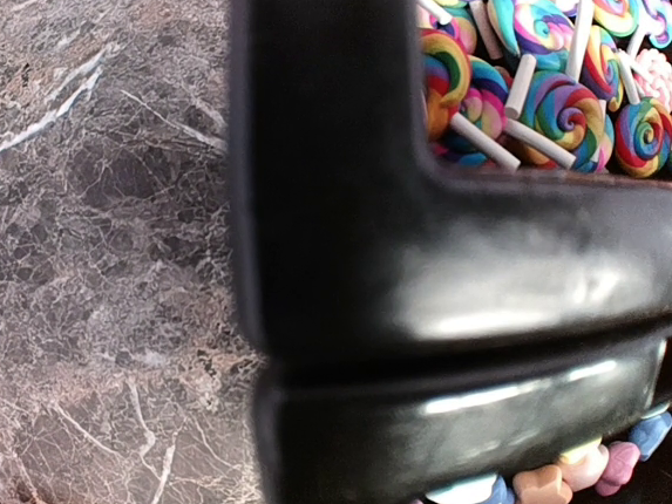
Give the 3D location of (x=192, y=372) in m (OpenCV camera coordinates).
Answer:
(-0.056, 0.048, 0.148)

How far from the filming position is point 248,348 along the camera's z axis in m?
0.15

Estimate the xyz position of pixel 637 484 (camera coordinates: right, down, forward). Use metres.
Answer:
(0.122, 0.095, 0.112)

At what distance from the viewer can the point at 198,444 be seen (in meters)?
0.15

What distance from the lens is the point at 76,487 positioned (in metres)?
0.14

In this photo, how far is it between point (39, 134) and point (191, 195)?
0.08m

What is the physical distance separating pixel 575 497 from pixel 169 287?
0.585 feet

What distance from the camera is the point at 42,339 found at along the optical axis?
5.51 inches

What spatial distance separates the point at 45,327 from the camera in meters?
0.14

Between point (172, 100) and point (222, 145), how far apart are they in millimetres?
28

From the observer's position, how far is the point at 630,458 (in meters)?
0.11

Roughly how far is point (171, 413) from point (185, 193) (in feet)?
0.29

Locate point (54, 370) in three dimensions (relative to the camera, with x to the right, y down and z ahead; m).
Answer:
(-0.123, 0.053, 0.141)

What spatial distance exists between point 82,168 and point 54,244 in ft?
0.11

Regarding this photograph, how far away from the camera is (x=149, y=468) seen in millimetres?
148

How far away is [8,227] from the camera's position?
0.443ft

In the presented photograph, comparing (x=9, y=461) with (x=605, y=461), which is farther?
(x=9, y=461)

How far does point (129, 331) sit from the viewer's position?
14.4 cm

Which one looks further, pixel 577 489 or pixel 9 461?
pixel 9 461

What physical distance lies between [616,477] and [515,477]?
4.6 centimetres
